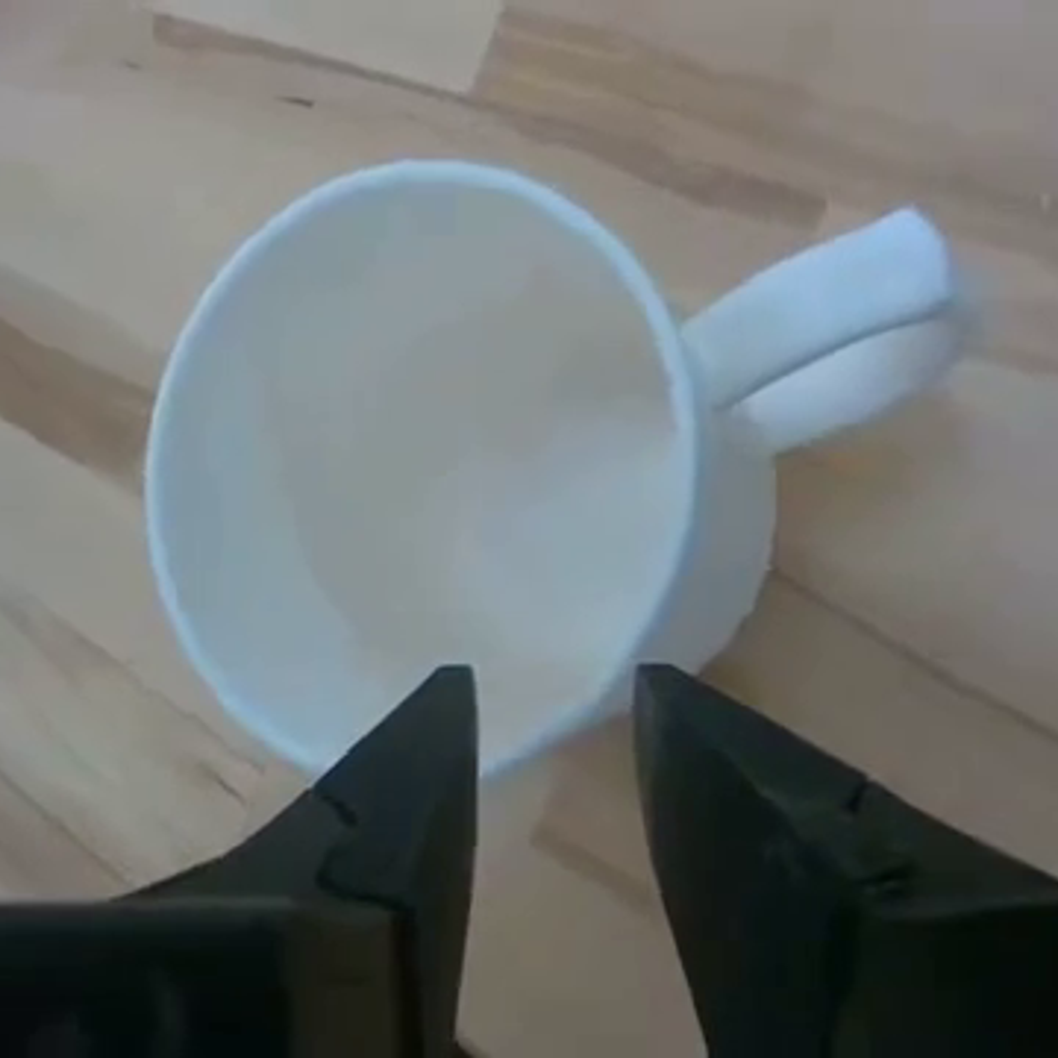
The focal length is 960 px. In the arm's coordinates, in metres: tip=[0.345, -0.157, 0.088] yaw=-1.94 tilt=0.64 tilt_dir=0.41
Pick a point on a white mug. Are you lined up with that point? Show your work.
White mug: pixel (409, 392)
Going straight down, the gripper lands at: (608, 683)
Gap right in the picture ≈ -0.045 m
Gap up in the picture ≈ 0.048 m
Picture right, in the arm's axes = (cos(yaw), sin(yaw)) = (cos(-1.94), sin(-1.94)) = (-0.361, -0.933)
Picture up, in the arm's axes = (-sin(yaw), cos(yaw)) = (0.933, -0.361)
Move = gap right · picture right + gap up · picture up = -0.045 · (-0.361, -0.933) + 0.048 · (0.933, -0.361) = (0.061, 0.025) m
New position = tip + move = (0.345, -0.157) + (0.061, 0.025) = (0.406, -0.132) m
Distance to move = √(0.061² + 0.025²) = 0.066 m
Lined up (within 0.02 m)? 0.066 ≥ 0.02, so no
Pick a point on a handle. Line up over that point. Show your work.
Handle: pixel (833, 336)
Going straight down, the gripper lands at: (608, 683)
Gap right in the picture ≈ 0.028 m
Gap up in the picture ≈ 0.045 m
Picture right, in the arm's axes = (cos(yaw), sin(yaw)) = (cos(-1.94), sin(-1.94)) = (-0.361, -0.933)
Picture up, in the arm's axes = (-sin(yaw), cos(yaw)) = (0.933, -0.361)
Move = gap right · picture right + gap up · picture up = 0.028 · (-0.361, -0.933) + 0.045 · (0.933, -0.361) = (0.032, -0.042) m
New position = tip + move = (0.345, -0.157) + (0.032, -0.042) = (0.377, -0.199) m
Distance to move = √(0.032² + (-0.042)²) = 0.053 m
Already lined up (within 0.02 m)? 0.053 ≥ 0.02, so no
